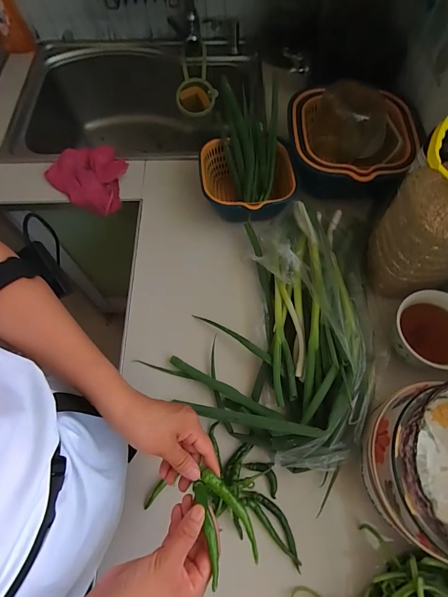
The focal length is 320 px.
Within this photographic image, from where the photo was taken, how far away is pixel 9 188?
2.378 feet

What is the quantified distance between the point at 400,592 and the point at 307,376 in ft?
0.854

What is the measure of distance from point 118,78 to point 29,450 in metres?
1.079

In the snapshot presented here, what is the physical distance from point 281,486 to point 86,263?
2.806 ft

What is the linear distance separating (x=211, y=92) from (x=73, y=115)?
43.8 cm

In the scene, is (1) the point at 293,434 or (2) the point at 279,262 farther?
(2) the point at 279,262

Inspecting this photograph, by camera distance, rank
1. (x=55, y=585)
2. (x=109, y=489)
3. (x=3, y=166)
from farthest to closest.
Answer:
1. (x=3, y=166)
2. (x=109, y=489)
3. (x=55, y=585)

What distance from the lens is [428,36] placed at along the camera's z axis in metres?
0.629

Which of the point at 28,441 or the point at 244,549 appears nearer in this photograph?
the point at 28,441

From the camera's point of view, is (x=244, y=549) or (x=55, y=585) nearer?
(x=55, y=585)

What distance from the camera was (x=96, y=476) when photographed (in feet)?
1.084

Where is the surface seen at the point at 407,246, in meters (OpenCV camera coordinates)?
(0.267, -0.073, 0.456)

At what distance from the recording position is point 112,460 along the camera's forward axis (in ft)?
1.175

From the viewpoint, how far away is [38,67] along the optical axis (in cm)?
95.3

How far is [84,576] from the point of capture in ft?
0.991

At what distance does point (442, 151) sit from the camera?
470mm

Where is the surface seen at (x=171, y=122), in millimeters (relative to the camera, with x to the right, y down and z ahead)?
(-155, -536, 1033)

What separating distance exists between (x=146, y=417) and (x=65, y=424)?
7.9 centimetres

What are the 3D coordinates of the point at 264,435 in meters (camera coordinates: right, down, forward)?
(0.057, 0.189, 0.429)

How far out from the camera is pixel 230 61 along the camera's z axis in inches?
35.97

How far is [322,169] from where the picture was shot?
0.587m

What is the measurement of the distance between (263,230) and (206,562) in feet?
1.601

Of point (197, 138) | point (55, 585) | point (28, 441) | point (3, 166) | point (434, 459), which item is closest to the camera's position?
point (28, 441)
